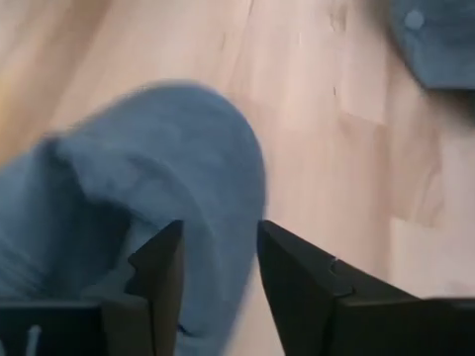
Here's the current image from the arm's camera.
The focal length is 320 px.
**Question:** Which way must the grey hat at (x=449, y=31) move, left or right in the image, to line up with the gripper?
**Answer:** left

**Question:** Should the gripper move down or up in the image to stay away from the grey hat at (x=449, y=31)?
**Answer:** down

